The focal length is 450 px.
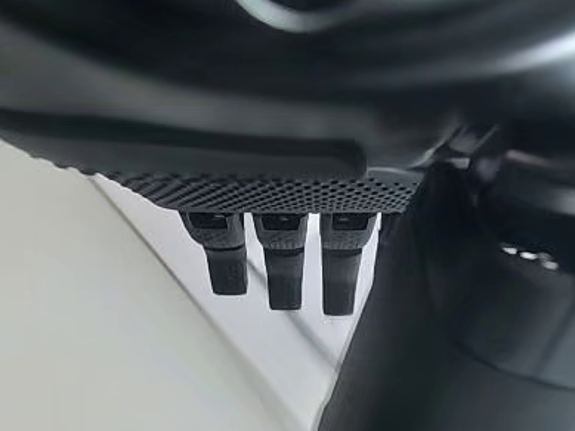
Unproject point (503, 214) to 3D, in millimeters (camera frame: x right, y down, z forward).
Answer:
(29, 0, 59)

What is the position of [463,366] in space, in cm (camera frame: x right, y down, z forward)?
(2.5, 2.2, 6.1)

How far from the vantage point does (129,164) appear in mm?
67

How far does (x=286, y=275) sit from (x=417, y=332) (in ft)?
0.303

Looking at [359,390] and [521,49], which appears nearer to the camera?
[521,49]

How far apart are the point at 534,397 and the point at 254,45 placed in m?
0.057

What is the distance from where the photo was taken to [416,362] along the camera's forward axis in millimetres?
66

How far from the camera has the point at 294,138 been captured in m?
0.063

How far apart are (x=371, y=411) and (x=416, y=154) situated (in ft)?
0.140

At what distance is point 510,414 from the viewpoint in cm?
5.9

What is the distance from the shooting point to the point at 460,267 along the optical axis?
6.0cm

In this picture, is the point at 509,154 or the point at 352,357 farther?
the point at 352,357

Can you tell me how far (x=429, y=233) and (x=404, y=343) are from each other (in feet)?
0.058

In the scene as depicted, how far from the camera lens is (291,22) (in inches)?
2.00

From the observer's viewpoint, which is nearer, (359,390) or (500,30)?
(500,30)

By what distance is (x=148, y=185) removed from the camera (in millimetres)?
77

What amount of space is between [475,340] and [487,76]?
34mm

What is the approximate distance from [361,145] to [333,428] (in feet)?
0.171

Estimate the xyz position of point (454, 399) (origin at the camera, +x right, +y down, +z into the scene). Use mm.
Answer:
(25, 27, 62)

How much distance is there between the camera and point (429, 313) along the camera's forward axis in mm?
64

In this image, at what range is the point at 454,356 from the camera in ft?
0.202
